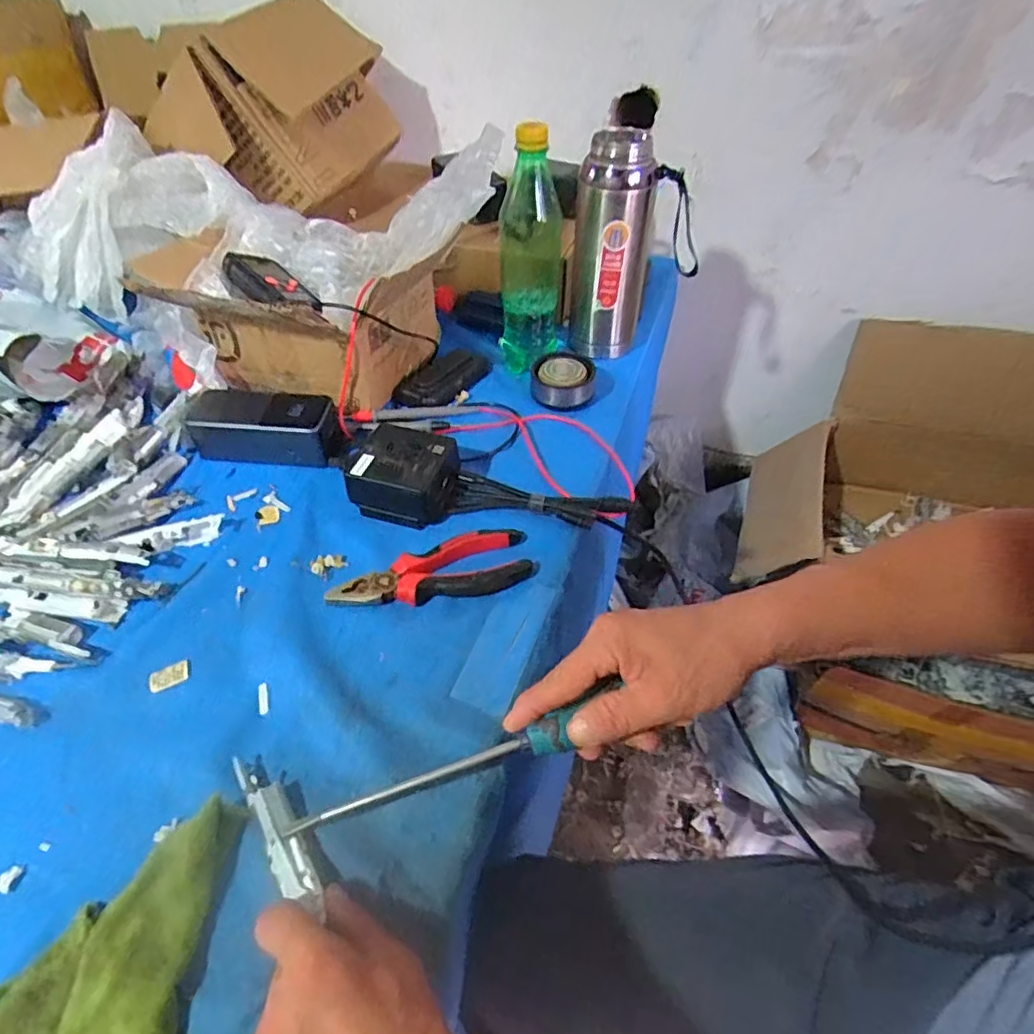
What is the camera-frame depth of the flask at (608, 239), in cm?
65.5
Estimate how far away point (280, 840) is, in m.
0.34
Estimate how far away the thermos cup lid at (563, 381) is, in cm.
64.8
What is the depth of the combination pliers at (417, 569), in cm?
47.5
